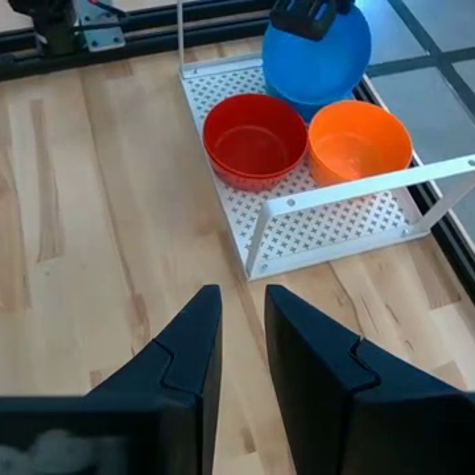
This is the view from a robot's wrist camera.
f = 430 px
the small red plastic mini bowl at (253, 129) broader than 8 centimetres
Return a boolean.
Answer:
True
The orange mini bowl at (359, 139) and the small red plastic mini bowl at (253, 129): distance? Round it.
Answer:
13 centimetres
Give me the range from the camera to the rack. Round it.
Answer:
49 centimetres
